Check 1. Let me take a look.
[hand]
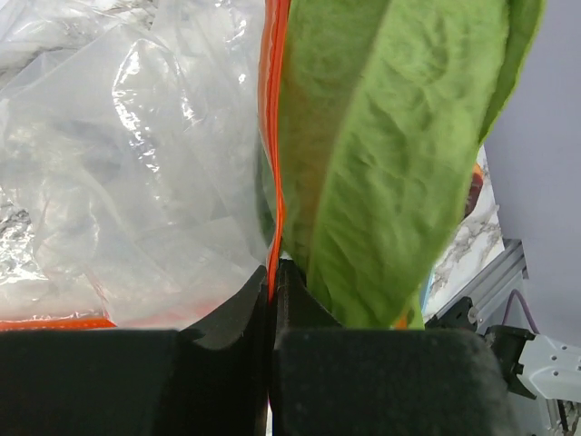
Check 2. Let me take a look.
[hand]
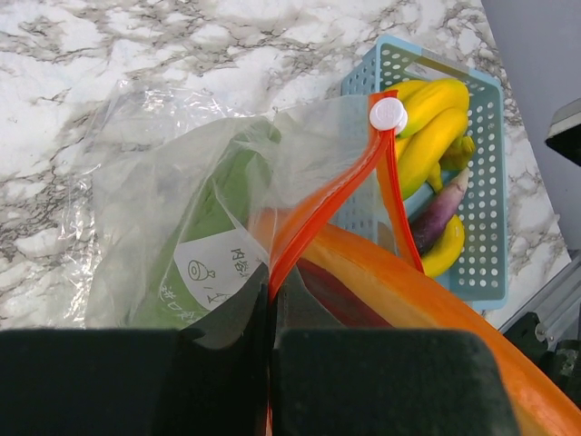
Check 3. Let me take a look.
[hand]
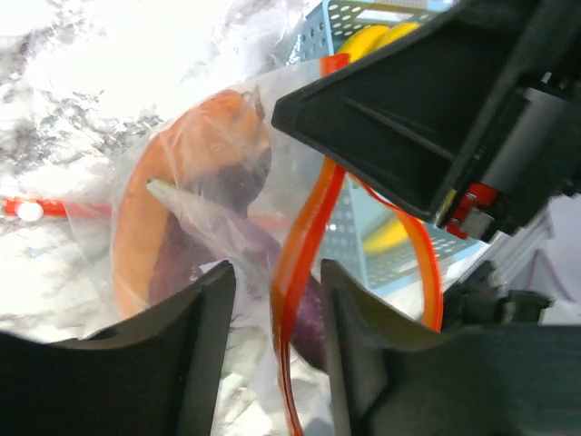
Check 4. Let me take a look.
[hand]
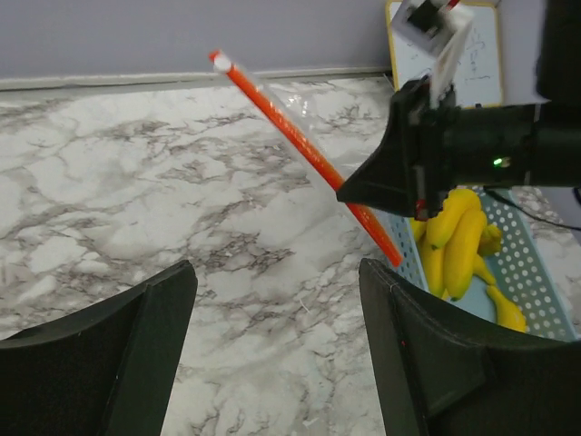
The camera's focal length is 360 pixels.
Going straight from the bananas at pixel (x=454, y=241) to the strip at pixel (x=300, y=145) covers 25.7 centimetres.
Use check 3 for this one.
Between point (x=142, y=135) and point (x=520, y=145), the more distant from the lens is point (x=142, y=135).
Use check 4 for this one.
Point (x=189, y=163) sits 52.2 centimetres from the camera.
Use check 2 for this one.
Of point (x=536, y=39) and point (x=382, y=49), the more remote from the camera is point (x=536, y=39).
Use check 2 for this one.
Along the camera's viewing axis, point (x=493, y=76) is 60.0 centimetres out.
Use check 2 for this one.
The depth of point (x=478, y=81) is 45.6 centimetres.
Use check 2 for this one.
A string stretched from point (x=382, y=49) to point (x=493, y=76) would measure 32.3 centimetres.
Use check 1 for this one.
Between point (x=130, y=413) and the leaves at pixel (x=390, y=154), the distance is 9.4 centimetres.
